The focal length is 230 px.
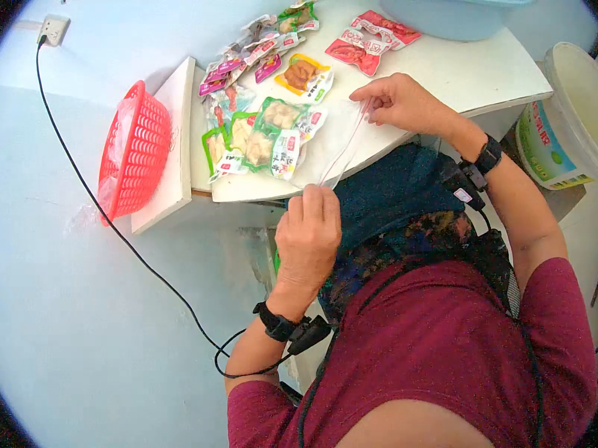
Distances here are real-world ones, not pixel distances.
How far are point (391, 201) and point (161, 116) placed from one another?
1.710 feet

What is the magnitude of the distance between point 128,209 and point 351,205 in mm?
490

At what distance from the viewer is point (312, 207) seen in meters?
0.240

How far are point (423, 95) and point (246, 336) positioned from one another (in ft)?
1.312

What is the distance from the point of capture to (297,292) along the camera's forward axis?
0.267 metres

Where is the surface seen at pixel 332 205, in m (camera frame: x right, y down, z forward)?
(0.037, -0.021, 0.252)

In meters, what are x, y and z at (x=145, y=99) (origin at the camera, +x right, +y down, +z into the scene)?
(-0.322, -0.255, 0.346)

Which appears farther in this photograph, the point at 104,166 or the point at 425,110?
the point at 104,166

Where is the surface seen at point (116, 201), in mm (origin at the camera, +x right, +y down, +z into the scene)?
(-358, -41, 342)

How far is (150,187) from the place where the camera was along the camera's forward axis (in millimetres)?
418

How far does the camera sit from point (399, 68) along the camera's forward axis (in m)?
0.287

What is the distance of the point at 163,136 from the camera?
404 millimetres

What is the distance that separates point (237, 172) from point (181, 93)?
0.266m

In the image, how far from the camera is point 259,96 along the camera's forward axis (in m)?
0.440

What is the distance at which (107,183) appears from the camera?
1.076 feet

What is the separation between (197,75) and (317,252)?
0.592 meters

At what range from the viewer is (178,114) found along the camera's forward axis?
429mm

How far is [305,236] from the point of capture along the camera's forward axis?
0.776 ft

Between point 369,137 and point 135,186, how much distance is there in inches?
17.65
